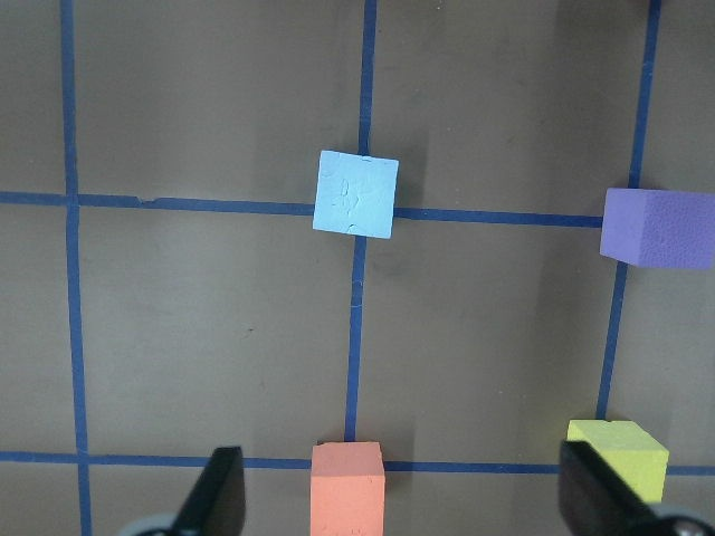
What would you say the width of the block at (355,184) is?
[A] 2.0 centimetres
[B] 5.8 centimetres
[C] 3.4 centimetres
[B]
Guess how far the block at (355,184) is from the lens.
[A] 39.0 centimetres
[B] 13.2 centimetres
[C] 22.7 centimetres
[A]
